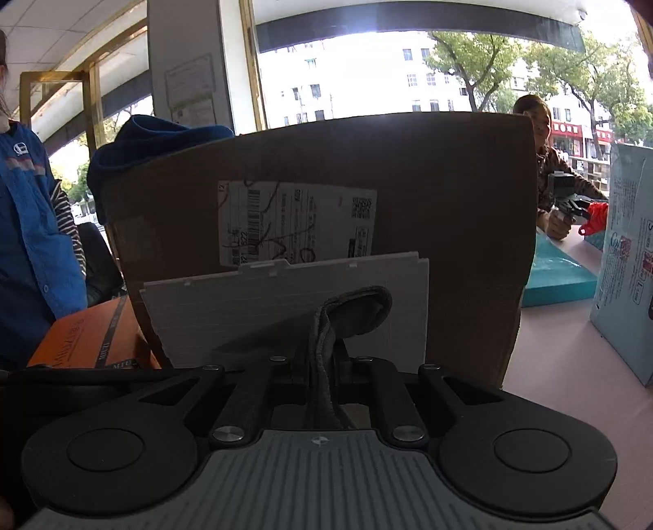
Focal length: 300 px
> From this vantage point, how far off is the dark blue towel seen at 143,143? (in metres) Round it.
0.23 m.
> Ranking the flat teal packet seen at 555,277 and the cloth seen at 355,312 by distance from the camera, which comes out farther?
The flat teal packet.
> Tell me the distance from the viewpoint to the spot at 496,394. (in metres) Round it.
0.07 m.
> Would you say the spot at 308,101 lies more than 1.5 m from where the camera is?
Yes.
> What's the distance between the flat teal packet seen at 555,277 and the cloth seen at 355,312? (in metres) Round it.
0.49 m.
